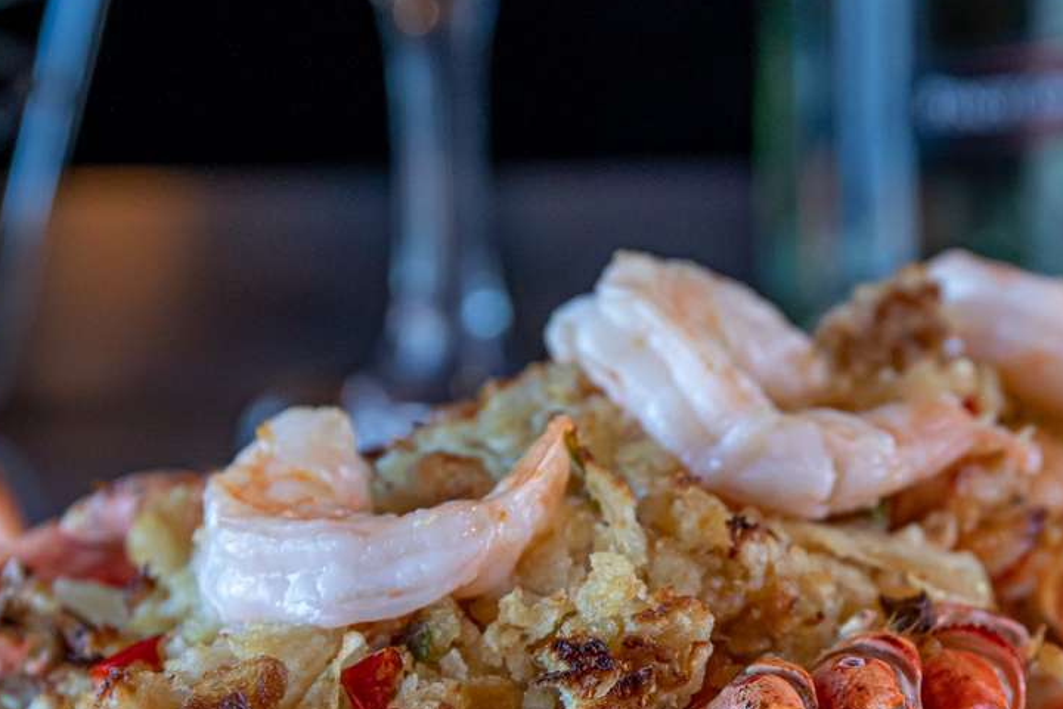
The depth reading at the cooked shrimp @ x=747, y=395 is forty-two centimetres.
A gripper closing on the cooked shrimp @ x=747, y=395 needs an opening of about three centimetres.
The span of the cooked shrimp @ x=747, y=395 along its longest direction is six centimetres.
